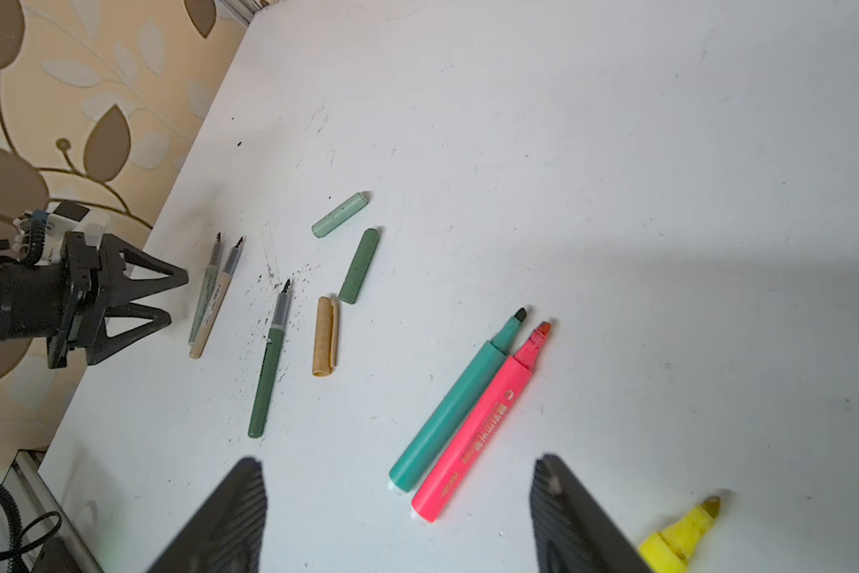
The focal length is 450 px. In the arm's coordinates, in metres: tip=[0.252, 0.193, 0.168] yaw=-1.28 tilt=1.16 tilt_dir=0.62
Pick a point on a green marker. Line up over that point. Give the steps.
Green marker: pixel (455, 408)
Going straight down, the gripper lands at: (606, 521)
Offset right in the image ≈ -0.067 m
Offset up in the image ≈ 0.054 m
Image right, in the arm's axes = (cos(yaw), sin(yaw)) = (cos(-1.28), sin(-1.28)) = (0.287, -0.958)
Image up, in the arm's axes = (-sin(yaw), cos(yaw)) = (0.958, 0.287)
Move = offset right × image right + offset up × image up = -0.067 × (0.287, -0.958) + 0.054 × (0.958, 0.287) = (0.033, 0.080) m
New position = tip + move = (0.252, 0.193) + (0.033, 0.080) = (0.285, 0.273) m
Distance to move = √(0.033² + 0.080²) = 0.087 m
Lined up already (within 0.02 m)? 0.087 ≥ 0.02, so no
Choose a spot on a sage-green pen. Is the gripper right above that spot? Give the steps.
Sage-green pen: pixel (213, 267)
Going straight down, the gripper lands at: (606, 521)
Offset right in the image ≈ -0.353 m
Offset up in the image ≈ 0.228 m
Image right, in the arm's axes = (cos(yaw), sin(yaw)) = (cos(-1.28), sin(-1.28)) = (0.287, -0.958)
Image up, in the arm's axes = (-sin(yaw), cos(yaw)) = (0.958, 0.287)
Move = offset right × image right + offset up × image up = -0.353 × (0.287, -0.958) + 0.228 × (0.958, 0.287) = (0.117, 0.404) m
New position = tip + move = (0.252, 0.193) + (0.117, 0.404) = (0.369, 0.597) m
Distance to move = √(0.117² + 0.404²) = 0.421 m
Lined up (within 0.02 m)? 0.421 ≥ 0.02, so no
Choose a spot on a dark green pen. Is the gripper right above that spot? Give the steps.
Dark green pen: pixel (284, 295)
Going straight down, the gripper lands at: (606, 521)
Offset right in the image ≈ -0.232 m
Offset up in the image ≈ 0.164 m
Image right, in the arm's axes = (cos(yaw), sin(yaw)) = (cos(-1.28), sin(-1.28)) = (0.287, -0.958)
Image up, in the arm's axes = (-sin(yaw), cos(yaw)) = (0.958, 0.287)
Move = offset right × image right + offset up × image up = -0.232 × (0.287, -0.958) + 0.164 × (0.958, 0.287) = (0.091, 0.269) m
New position = tip + move = (0.252, 0.193) + (0.091, 0.269) = (0.343, 0.462) m
Distance to move = √(0.091² + 0.269²) = 0.284 m
Lined up (within 0.02 m)? 0.284 ≥ 0.02, so no
